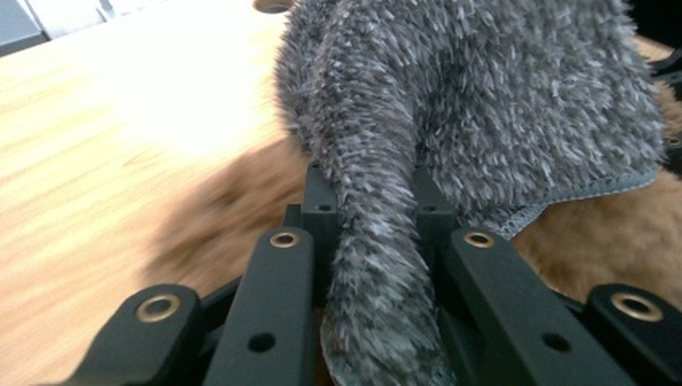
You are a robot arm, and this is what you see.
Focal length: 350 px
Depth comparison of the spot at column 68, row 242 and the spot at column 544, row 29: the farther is the spot at column 68, row 242.
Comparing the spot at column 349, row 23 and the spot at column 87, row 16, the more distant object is the spot at column 87, row 16.
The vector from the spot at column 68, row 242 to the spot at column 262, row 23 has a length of 28.3cm.
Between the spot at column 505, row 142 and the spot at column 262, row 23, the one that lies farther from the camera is the spot at column 262, row 23.
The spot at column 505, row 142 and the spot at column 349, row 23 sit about 6.7cm from each other.
